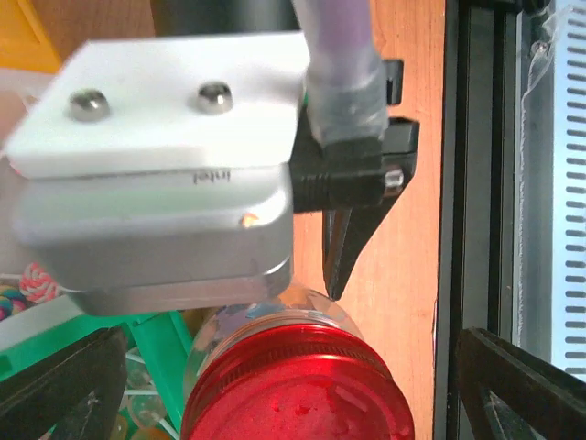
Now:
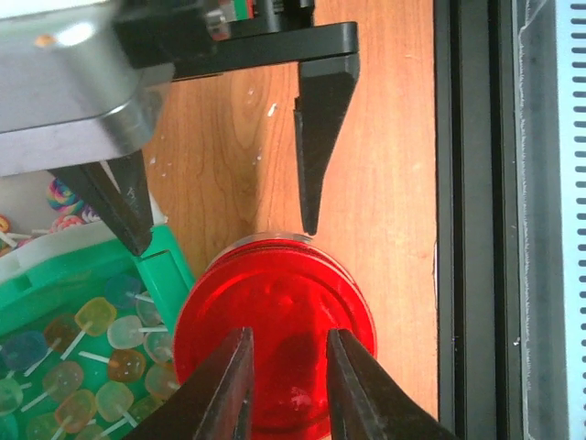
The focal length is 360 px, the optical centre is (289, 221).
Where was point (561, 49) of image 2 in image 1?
[558, 117]
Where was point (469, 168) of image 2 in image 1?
[470, 227]
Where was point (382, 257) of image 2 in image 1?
[383, 314]
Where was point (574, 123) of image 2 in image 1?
[566, 188]
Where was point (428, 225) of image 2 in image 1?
[430, 283]
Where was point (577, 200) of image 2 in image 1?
[566, 263]
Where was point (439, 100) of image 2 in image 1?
[445, 157]
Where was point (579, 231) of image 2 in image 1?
[567, 293]
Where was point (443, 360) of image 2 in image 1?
[438, 420]
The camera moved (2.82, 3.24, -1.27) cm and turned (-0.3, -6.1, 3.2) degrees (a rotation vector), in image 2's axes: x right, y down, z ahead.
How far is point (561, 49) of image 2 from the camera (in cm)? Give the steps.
Match in image 1: (558, 117)
Lens distortion: small
Corrected for the turn = (558, 117) rotated by (0.3, 6.1, -3.2) degrees = (617, 88)
Parallax in x = 617 − 561 = 56 px
Pixels from centre = 617 − 289 = 328 px
Depth = (focal length × move right − pixels from centre × move ahead) ÷ parallax = (360 × 2.82 − 328 × (-1.27)) ÷ 56 = (1015.2 − (-416.56)) ÷ 56 = 1431.76 ÷ 56 = 25.6 cm
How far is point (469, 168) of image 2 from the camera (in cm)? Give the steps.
Match in image 1: (470, 227)
Lens distortion: small
Corrected for the turn = (470, 227) rotated by (0.3, 6.1, -3.2) degrees = (521, 214)
Parallax in x = 521 − 469 = 52 px
Pixels from centre = 521 − 289 = 232 px
Depth = (focal length × move right − pixels from centre × move ahead) ÷ parallax = (360 × 2.82 − 232 × (-1.27)) ÷ 52 = (1015.2 − (-294.64)) ÷ 52 = 1309.84 ÷ 52 = 25.2 cm
